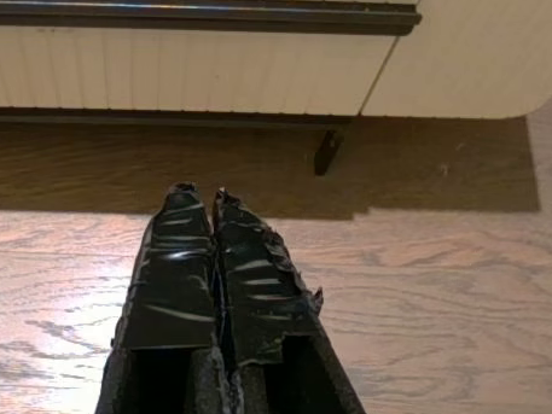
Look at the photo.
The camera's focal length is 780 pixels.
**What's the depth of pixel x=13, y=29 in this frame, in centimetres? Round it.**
It's about 55 centimetres away.

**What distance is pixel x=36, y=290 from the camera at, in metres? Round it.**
Roughly 0.71 metres.

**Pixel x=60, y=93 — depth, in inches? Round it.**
25 inches or so.

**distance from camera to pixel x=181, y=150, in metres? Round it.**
Pixel x=181, y=150 sits about 0.79 metres away.

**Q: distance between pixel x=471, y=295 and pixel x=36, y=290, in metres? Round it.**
0.41 metres or so.

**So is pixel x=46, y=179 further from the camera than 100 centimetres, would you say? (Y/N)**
N

